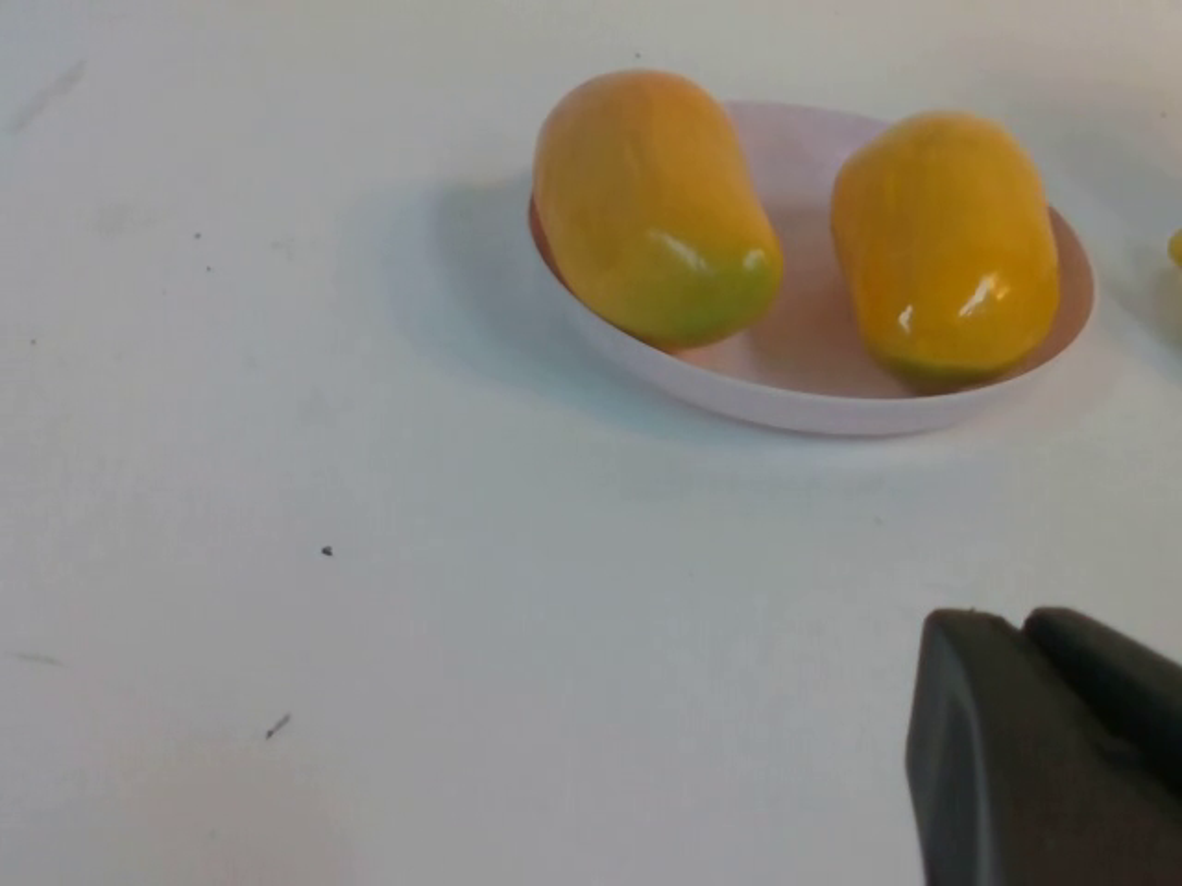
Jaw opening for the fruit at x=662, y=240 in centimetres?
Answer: About 6.2cm.
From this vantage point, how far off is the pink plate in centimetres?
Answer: About 34.8cm.
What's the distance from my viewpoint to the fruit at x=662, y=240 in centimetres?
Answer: About 30.7cm.
